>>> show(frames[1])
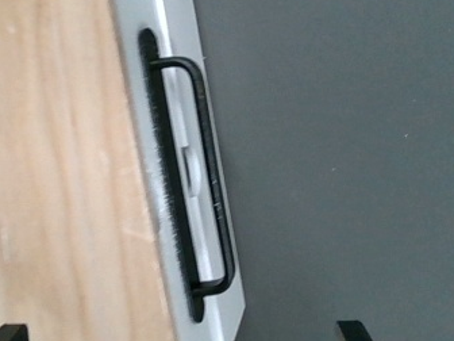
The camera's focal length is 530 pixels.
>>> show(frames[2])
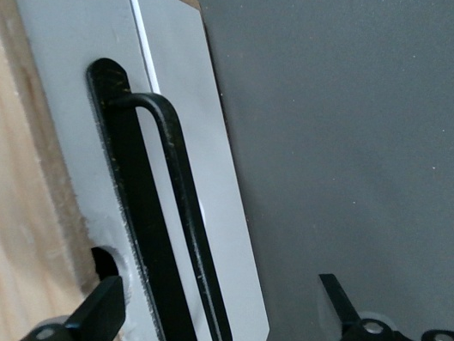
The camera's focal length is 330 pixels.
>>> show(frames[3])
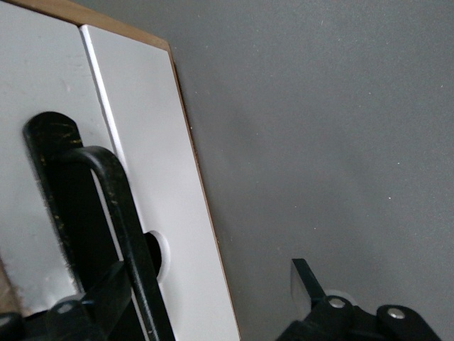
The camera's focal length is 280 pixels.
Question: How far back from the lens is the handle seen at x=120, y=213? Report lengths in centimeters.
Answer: approx. 13.4 cm

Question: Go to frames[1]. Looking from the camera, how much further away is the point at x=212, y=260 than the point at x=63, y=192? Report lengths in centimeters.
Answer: approx. 7.4 cm

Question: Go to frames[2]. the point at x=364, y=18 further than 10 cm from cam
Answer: yes

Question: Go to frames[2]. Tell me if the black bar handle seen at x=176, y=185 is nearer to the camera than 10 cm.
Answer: no

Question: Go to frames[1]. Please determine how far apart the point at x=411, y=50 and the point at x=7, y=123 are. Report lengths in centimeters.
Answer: approx. 34.1 cm

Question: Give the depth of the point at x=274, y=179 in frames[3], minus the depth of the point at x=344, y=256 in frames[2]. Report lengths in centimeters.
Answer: -4.3 cm

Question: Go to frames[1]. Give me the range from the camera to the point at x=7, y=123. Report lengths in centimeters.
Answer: approx. 31.2 cm

